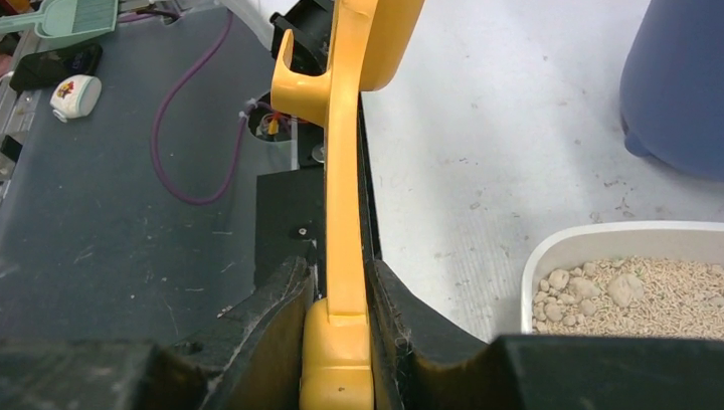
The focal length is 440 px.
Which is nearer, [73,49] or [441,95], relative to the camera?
[441,95]

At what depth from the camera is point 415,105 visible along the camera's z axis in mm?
568

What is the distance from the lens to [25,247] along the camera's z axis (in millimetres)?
543

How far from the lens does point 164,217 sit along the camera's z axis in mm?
534

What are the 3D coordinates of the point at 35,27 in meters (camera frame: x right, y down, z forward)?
(-0.575, -0.313, 0.742)

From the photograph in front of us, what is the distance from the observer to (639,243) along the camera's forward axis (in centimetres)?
38.3

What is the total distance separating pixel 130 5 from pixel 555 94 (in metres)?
0.715

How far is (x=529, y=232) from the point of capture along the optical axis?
46.3 cm

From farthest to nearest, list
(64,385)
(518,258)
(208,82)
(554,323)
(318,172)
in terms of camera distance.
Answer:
(208,82) > (318,172) > (518,258) > (554,323) > (64,385)

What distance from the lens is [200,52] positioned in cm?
67.6

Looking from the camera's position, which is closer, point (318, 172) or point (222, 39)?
point (318, 172)

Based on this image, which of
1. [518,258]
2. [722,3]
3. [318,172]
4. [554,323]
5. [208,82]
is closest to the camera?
[722,3]

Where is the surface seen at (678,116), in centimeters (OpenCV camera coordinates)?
(28.9, -8.1, 40.9)

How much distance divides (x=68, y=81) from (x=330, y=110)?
2.290 feet

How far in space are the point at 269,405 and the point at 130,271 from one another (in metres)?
0.506

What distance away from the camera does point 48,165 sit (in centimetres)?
60.9

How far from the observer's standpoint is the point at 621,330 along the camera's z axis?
38.0 cm

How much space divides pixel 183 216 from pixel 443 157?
32.6 centimetres

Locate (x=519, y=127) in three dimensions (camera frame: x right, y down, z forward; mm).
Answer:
(187, -93, 530)

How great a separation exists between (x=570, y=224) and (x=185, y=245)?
43.1 centimetres

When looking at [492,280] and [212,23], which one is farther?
[212,23]

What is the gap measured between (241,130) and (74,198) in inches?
9.64

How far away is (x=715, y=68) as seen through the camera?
0.353m
